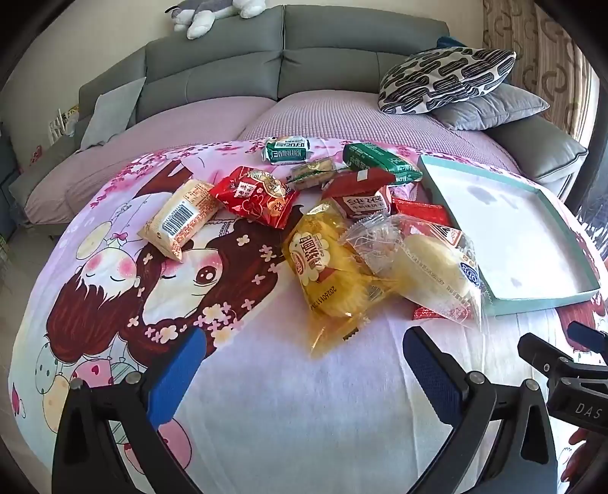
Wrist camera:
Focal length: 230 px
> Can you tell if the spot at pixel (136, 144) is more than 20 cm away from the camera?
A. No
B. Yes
B.
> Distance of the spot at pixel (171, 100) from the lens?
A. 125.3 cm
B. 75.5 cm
B.
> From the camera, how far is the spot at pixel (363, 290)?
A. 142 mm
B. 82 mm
A.
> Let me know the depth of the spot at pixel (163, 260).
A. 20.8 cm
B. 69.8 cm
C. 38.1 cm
A.
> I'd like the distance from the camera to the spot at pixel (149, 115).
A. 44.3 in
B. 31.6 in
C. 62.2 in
B.
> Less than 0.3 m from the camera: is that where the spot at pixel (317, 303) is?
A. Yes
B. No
A.
